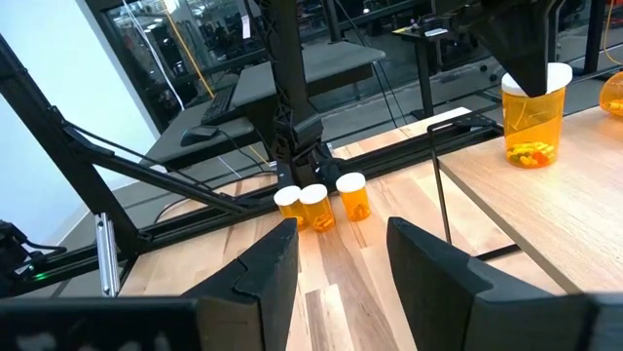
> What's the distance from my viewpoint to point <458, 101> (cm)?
287.8 cm.
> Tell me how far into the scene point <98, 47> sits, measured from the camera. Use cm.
304.6 cm.
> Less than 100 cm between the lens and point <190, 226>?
Yes.
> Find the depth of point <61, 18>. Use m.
2.730 m.
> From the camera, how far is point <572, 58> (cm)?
281.7 cm.
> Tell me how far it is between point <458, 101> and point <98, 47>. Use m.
3.489 m.
